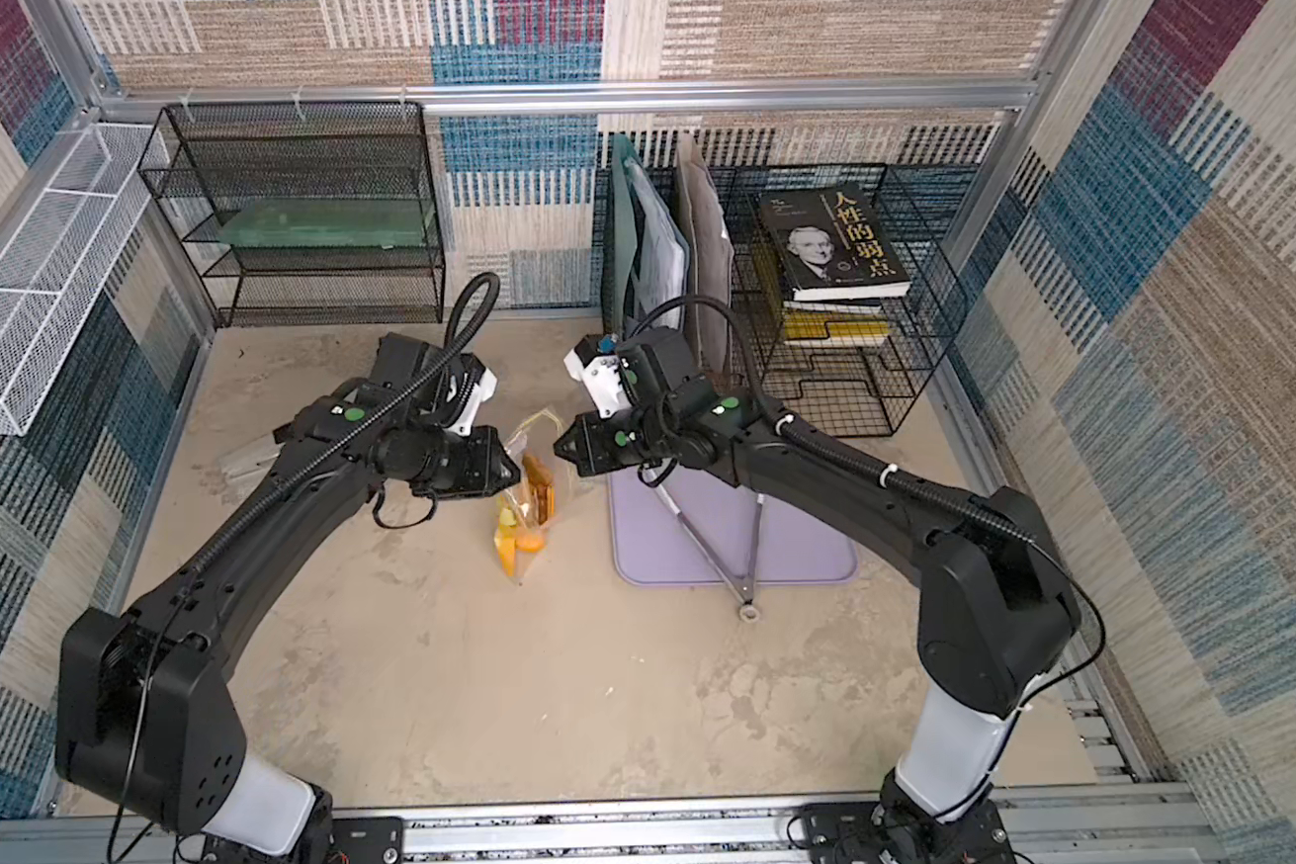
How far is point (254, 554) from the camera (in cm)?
48.8
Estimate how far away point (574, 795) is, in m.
0.791
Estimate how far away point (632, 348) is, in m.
0.706
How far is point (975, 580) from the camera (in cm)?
47.3
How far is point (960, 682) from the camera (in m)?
0.507
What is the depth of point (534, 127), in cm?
101.7
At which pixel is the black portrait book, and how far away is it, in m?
(830, 245), 0.996 m
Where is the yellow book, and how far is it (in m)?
(824, 323), 0.923 m
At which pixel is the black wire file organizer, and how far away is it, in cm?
(864, 275), 95.4 cm
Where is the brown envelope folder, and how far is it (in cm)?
(706, 271), 102.4 cm
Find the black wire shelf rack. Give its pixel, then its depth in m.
(291, 214), 0.988 m
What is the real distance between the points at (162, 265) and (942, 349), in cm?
125.1
